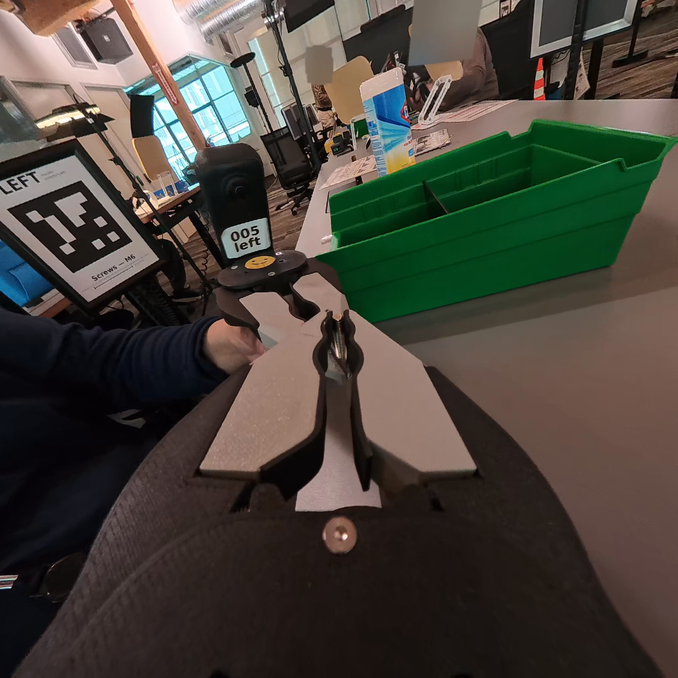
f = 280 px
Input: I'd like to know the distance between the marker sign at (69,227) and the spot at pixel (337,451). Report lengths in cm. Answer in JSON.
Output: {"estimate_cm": 81.9}
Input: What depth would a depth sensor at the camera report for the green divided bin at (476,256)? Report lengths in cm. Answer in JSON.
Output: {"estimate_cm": 26.5}
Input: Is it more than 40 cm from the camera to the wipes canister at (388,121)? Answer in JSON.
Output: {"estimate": true}
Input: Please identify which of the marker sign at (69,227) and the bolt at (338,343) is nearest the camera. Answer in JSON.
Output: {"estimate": "bolt"}
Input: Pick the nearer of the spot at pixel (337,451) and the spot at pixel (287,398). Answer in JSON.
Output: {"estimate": "spot at pixel (287,398)"}
